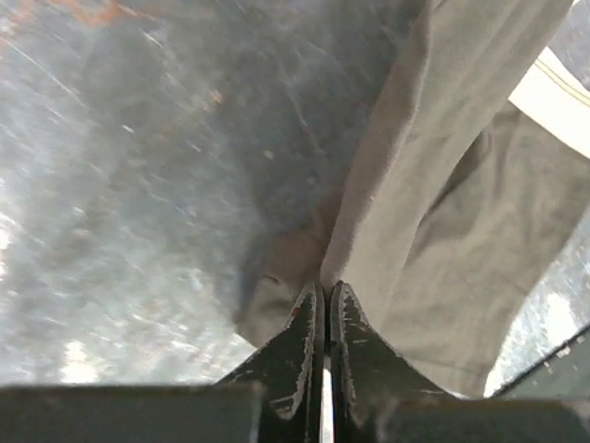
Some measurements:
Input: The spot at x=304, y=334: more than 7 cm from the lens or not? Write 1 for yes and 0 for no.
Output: 1
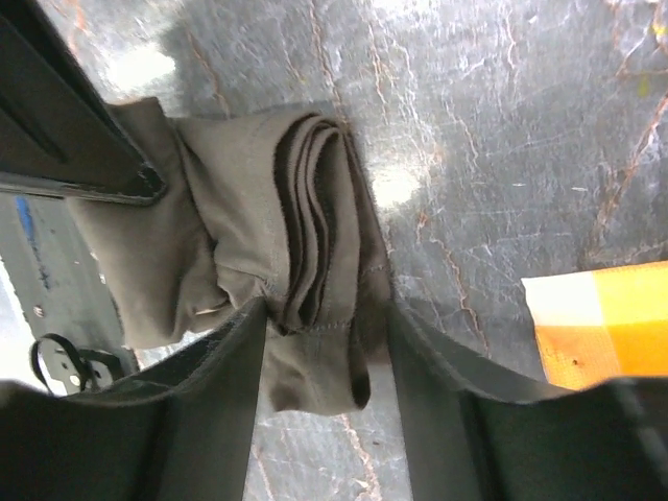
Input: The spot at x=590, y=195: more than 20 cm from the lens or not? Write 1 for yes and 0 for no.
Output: 0
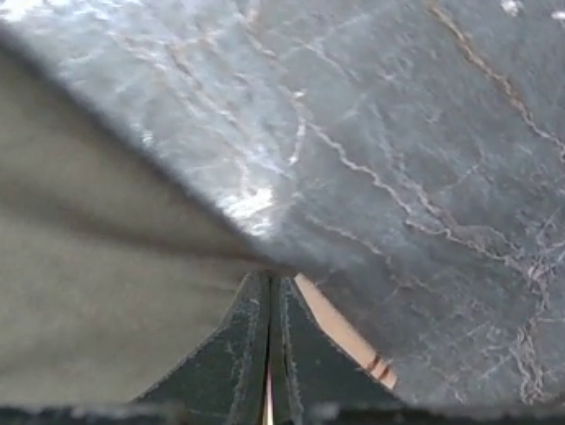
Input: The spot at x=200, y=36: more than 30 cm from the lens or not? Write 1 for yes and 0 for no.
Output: 0
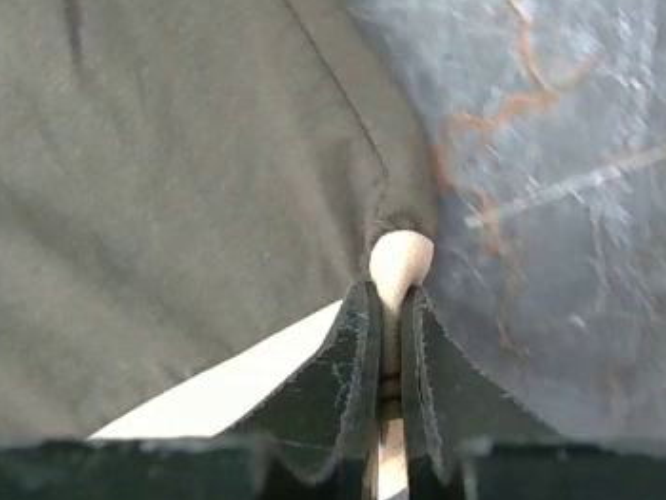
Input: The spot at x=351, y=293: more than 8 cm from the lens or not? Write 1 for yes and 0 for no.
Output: 1
